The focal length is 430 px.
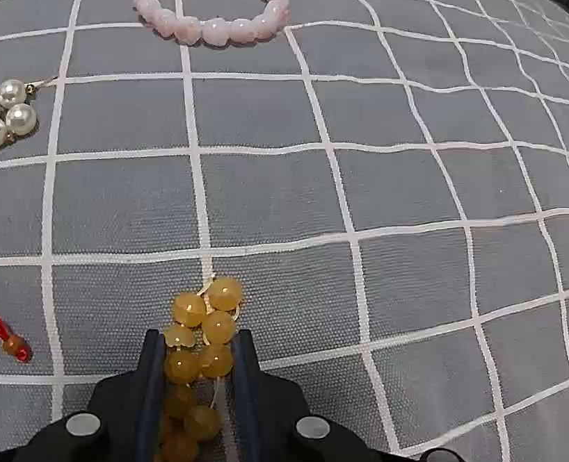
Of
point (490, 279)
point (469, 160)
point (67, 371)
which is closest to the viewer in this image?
point (67, 371)

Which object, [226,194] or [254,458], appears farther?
[226,194]

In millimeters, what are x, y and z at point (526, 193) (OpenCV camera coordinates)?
(112, -17, 173)

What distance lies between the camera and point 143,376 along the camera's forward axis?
86 mm

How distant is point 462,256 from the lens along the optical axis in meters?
0.15

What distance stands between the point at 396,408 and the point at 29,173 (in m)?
0.14

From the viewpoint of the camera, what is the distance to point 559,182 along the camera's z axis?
0.18m

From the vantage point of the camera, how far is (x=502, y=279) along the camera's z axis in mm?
151

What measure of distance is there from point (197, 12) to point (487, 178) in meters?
0.15

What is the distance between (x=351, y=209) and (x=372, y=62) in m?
0.08

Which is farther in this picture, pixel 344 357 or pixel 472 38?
pixel 472 38

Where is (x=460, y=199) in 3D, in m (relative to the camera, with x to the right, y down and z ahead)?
(0.071, -0.013, 0.162)

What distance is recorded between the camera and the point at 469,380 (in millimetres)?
131

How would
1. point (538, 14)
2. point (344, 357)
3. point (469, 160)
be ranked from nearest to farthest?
point (344, 357) < point (469, 160) < point (538, 14)

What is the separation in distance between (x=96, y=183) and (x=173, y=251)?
0.04 metres

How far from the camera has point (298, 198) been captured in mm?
144

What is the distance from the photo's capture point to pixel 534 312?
0.15 metres

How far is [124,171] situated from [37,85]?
56 mm

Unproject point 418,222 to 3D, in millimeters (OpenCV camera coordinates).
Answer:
(49, -3, 152)

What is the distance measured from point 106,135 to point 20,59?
0.199 ft

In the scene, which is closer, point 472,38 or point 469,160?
point 469,160

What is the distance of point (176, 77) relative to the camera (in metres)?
0.15

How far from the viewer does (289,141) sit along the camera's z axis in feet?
0.50
